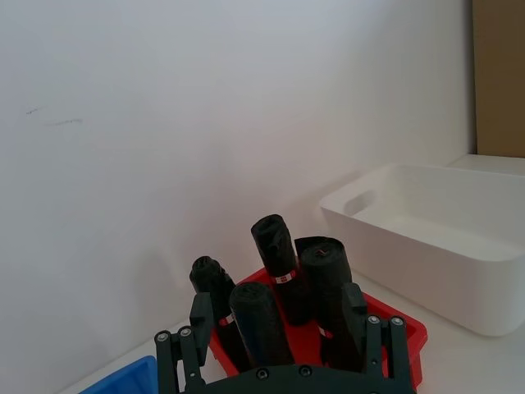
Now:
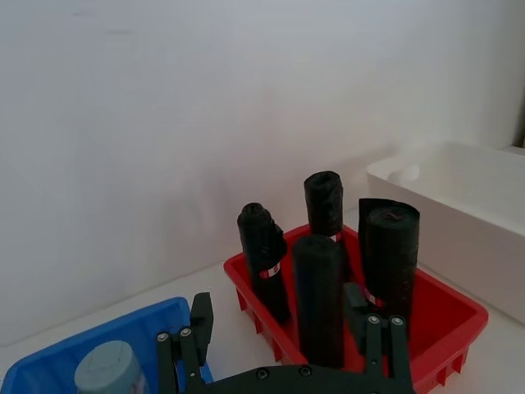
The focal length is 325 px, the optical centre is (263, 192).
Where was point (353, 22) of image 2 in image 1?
[286, 73]
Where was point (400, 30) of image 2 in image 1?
[332, 72]
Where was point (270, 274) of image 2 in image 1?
[228, 321]
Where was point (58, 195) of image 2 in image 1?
[28, 274]
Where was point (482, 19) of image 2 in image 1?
[408, 49]
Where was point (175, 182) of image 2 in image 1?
[140, 244]
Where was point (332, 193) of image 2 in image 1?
[276, 236]
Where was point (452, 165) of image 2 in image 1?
[404, 184]
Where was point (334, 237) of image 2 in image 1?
[288, 275]
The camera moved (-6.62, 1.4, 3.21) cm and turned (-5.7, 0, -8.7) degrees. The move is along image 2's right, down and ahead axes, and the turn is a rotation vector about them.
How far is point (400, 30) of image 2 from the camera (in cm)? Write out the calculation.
In image 1: (332, 72)
Lens distortion: small
With the camera's turn undone = (332, 72) rotated by (5.7, 0, 8.7) degrees = (355, 46)
Parallax in x = 355 − 400 = -45 px
Pixels from centre = 355 − 263 = 92 px
Depth = (focal length × move right − pixels from centre × move ahead) / parallax = (325 × (-6.62) − 92 × 3.21) / (-45) = (-2151.5 − 295.32) / (-45) = -2446.82 / (-45) = 54.4 cm
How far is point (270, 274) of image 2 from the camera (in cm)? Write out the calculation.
In image 1: (228, 321)
Lens distortion: small
With the camera's turn undone = (228, 321) rotated by (5.7, 0, 8.7) degrees = (213, 279)
Parallax in x = 213 − 270 = -57 px
Pixels from centre = 213 − 263 = -50 px
Depth = (focal length × move right − pixels from centre × move ahead) / parallax = (325 × (-6.62) − (-50) × 3.21) / (-57) = (-2151.5 − (-160.5)) / (-57) = -1991 / (-57) = 34.9 cm
